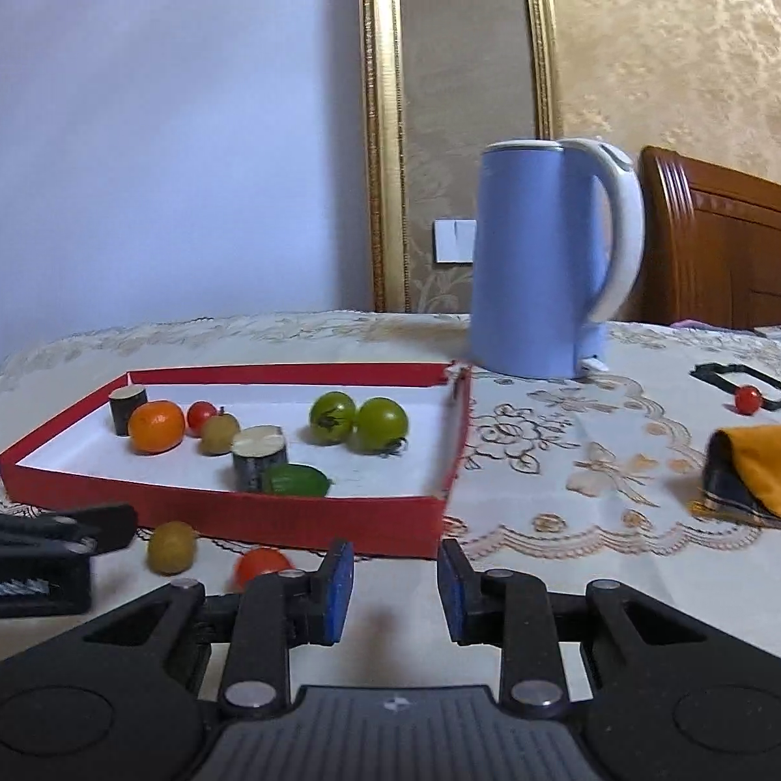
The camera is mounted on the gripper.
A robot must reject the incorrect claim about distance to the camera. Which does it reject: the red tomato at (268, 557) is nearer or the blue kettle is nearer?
the blue kettle is nearer
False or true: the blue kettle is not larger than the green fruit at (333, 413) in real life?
false
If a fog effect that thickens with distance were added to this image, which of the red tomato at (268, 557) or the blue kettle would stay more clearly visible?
the red tomato
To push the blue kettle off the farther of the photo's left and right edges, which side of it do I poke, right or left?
right
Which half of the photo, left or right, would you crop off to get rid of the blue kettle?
right
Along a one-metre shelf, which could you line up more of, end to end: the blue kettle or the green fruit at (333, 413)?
the green fruit
